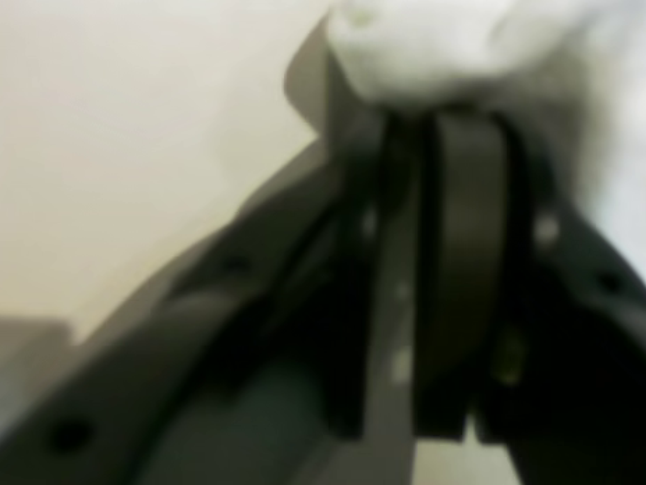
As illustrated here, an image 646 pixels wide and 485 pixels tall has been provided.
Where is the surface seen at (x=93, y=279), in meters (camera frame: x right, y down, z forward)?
(-0.033, 0.005, 0.116)

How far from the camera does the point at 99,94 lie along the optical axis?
0.367ft

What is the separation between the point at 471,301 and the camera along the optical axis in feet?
0.309

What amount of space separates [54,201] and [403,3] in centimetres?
5.7

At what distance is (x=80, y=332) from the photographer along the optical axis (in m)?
0.118

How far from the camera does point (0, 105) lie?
11.0 centimetres

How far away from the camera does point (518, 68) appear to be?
0.107 metres

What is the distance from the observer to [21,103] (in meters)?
0.110

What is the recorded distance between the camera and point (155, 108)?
0.373 ft

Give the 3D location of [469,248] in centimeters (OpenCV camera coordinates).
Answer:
(1.9, 0.1, 9.3)

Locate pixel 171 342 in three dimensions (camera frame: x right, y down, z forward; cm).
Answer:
(-1.5, 1.0, 7.9)

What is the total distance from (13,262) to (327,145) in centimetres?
4.8

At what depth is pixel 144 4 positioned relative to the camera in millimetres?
110

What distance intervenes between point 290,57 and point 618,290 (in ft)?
0.196

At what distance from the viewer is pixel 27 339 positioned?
0.382ft
